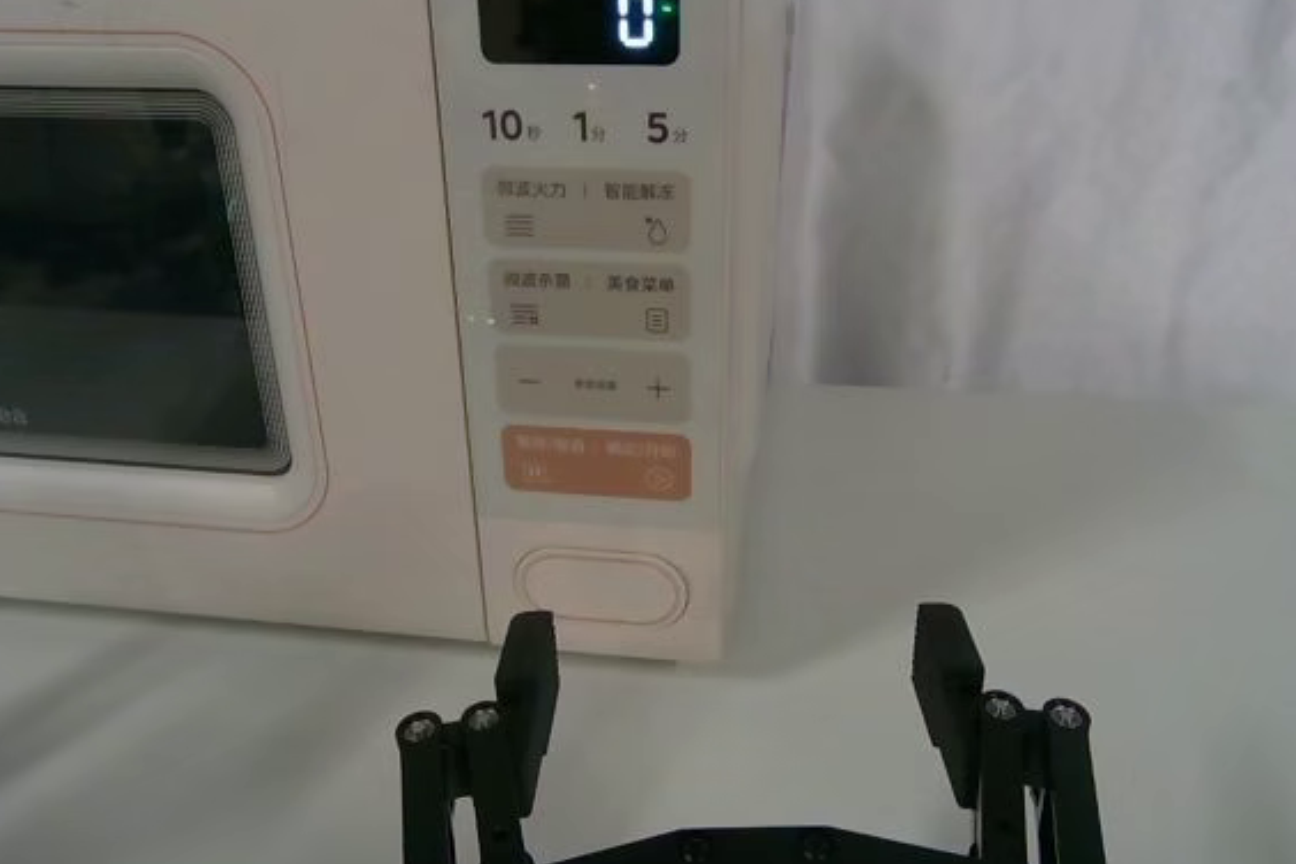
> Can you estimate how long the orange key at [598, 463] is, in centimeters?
It's about 5.8 centimeters long.
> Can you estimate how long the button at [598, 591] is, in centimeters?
It's about 5.7 centimeters long.
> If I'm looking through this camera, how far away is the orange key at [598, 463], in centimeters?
Looks like 27.9 centimeters.
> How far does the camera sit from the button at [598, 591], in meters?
Maybe 0.297 meters.
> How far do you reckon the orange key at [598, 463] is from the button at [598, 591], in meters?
That's roughly 0.048 meters.
